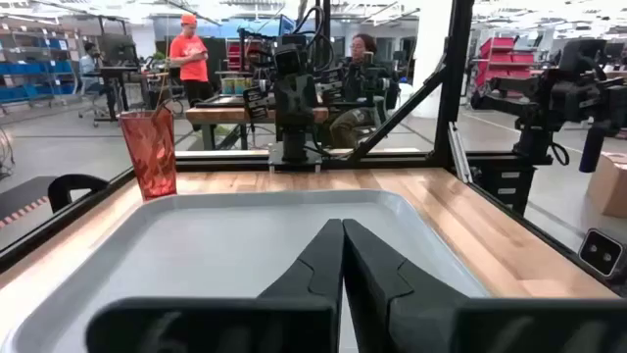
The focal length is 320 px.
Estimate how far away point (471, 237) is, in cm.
46.7
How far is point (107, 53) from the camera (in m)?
4.699
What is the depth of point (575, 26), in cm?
456.4
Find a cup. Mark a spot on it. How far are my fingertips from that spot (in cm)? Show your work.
Where the fingertips would meet: at (345, 234), depth ≈ 11.0 cm
Cup: at (147, 126), depth ≈ 54.7 cm
Forward = object depth − fingertip depth = 54.7 − 11.0 = 43.7 cm
Right of the fingertips ≈ -30.2 cm
Down from the fingertips ≈ -11.1 cm
Total distance = √(forward² + right² + down²) = √(43.7² + (-30.2)² + (-11.1)²) = 54.3 cm
